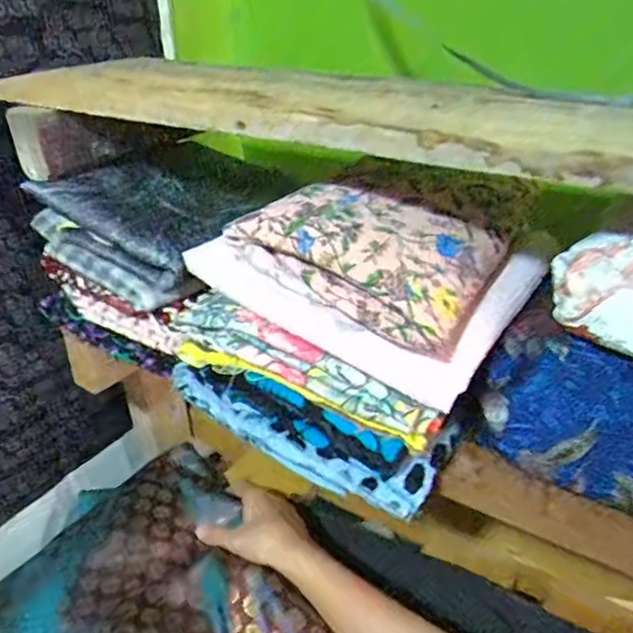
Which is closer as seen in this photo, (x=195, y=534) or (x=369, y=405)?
(x=369, y=405)

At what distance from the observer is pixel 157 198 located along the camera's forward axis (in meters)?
0.504

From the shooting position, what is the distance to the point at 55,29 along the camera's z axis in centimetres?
56.1

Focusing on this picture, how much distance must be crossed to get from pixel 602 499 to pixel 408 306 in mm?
169

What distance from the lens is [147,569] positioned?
513mm

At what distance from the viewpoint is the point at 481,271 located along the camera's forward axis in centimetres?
38.3

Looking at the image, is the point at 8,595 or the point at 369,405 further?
the point at 8,595

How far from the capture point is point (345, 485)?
0.387 meters

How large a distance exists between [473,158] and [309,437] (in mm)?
201

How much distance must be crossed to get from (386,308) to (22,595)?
0.414 m

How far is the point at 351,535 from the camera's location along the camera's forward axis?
604 mm

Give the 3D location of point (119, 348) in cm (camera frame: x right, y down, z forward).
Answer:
(-16.9, 2.7, 50.5)

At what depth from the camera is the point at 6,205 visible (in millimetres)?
565

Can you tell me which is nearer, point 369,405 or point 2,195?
point 369,405

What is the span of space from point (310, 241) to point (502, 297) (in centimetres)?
13.5

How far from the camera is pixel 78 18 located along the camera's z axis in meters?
0.576

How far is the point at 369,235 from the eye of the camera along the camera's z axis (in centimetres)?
36.5

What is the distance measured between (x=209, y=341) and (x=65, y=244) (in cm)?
17.2

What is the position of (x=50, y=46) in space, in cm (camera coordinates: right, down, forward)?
(-25.2, -25.6, 55.7)

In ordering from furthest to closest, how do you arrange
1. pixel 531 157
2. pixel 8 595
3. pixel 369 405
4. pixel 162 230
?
pixel 8 595 → pixel 162 230 → pixel 369 405 → pixel 531 157

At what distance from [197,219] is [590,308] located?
308mm

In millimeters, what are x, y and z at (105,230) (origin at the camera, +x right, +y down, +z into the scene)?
(-161, -66, 449)

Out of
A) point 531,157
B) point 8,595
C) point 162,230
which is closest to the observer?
point 531,157
